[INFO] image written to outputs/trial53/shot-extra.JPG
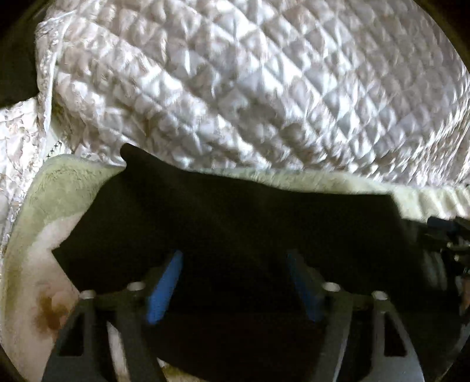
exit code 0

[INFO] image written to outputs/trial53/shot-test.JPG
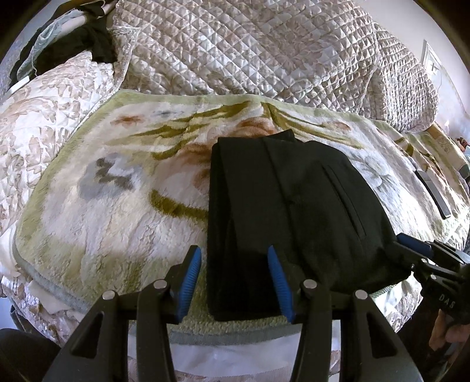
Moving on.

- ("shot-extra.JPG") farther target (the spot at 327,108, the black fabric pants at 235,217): the spot at 327,108
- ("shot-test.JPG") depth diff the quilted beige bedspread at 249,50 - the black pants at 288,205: 0.21 meters
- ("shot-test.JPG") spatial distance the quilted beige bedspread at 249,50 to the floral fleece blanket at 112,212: 0.50 meters
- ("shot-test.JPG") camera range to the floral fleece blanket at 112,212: 0.15 meters
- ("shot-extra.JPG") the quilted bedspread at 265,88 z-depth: 0.14 meters
